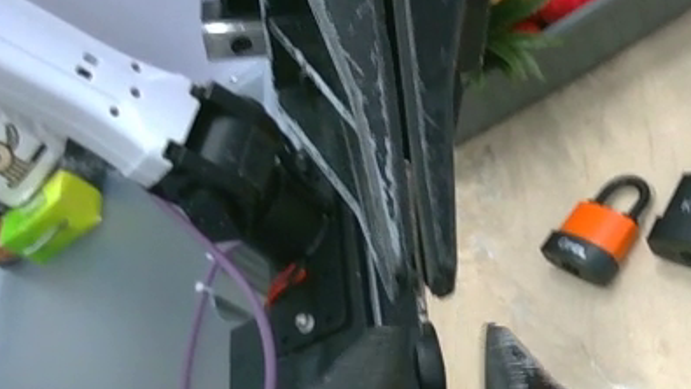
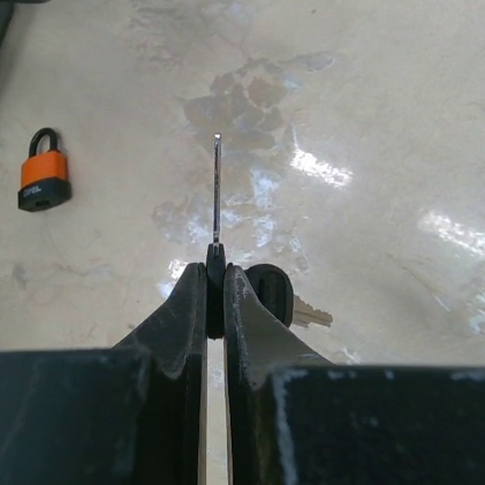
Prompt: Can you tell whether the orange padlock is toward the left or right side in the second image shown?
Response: left

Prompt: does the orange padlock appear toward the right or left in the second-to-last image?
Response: right

